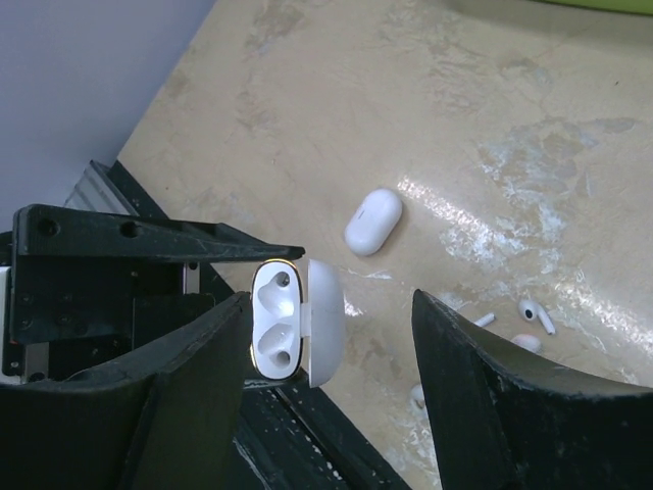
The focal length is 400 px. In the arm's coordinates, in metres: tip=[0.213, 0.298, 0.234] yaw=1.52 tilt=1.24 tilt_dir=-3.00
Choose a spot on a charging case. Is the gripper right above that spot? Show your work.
Charging case: pixel (298, 310)
Going straight down, the gripper lands at: (457, 345)
Error right in the picture ≈ -0.024 m
Error up in the picture ≈ 0.000 m
Picture right, in the arm's axes = (cos(yaw), sin(yaw)) = (cos(1.52), sin(1.52)) = (0.051, 0.999)
Picture up, in the arm's axes = (-sin(yaw), cos(yaw)) = (-0.999, 0.051)
Move = error right × picture right + error up × picture up = -0.024 × (0.051, 0.999) + 0.000 × (-0.999, 0.051) = (-0.001, -0.024) m
Goal = tip + move = (0.213, 0.298) + (-0.001, -0.024) = (0.212, 0.274) m
Distance to move = √((-0.001)² + (-0.024)²) = 0.024 m
Lined up (within 0.02 m)? 0.024 ≥ 0.02, so no
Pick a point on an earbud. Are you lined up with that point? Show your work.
Earbud: pixel (532, 310)
Going straight down, the gripper lands at: (457, 345)
Error right in the picture ≈ 0.060 m
Error up in the picture ≈ 0.021 m
Picture right, in the arm's axes = (cos(yaw), sin(yaw)) = (cos(1.52), sin(1.52)) = (0.051, 0.999)
Picture up, in the arm's axes = (-sin(yaw), cos(yaw)) = (-0.999, 0.051)
Move = error right × picture right + error up × picture up = 0.060 × (0.051, 0.999) + 0.021 × (-0.999, 0.051) = (-0.018, 0.061) m
Goal = tip + move = (0.213, 0.298) + (-0.018, 0.061) = (0.195, 0.359) m
Distance to move = √((-0.018)² + 0.061²) = 0.064 m
Lined up (within 0.02 m)? 0.064 ≥ 0.02, so no
